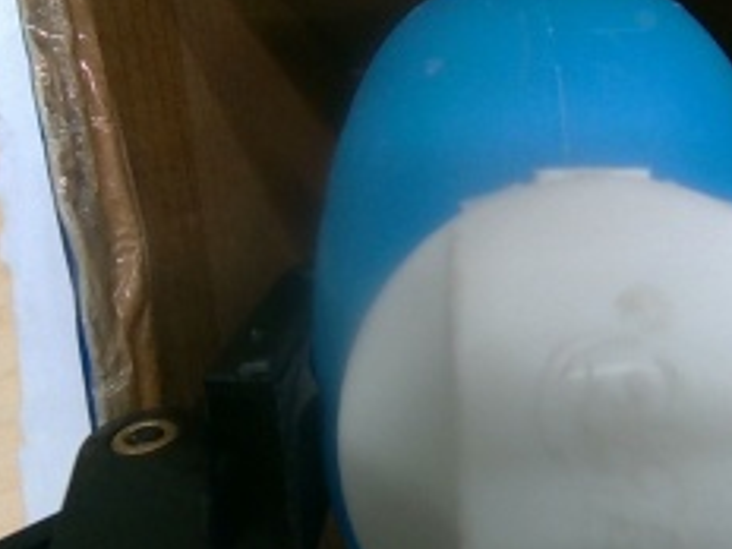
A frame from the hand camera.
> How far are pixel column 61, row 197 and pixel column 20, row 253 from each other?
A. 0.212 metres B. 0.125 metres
A
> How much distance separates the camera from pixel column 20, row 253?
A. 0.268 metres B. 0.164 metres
A
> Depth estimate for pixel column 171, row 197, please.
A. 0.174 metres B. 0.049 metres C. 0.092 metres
C
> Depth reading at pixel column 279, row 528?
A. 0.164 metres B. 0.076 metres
B
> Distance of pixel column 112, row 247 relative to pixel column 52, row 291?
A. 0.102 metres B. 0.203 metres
B
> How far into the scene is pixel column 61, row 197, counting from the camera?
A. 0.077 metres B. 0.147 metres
A
